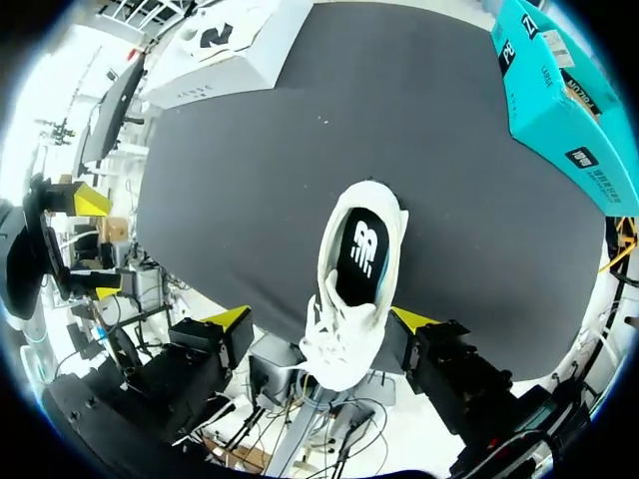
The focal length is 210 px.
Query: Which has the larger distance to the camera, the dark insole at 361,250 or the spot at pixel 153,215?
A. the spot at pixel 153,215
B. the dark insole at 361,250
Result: A.
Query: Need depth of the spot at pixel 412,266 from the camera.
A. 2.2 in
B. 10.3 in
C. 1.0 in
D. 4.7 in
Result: B.
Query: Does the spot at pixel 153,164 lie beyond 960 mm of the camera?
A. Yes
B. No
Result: B.
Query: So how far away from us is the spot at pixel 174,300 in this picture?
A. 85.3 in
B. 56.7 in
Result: B.
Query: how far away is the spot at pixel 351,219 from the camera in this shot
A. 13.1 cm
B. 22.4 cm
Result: B.
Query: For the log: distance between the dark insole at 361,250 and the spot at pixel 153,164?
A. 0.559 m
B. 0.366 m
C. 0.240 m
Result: A.
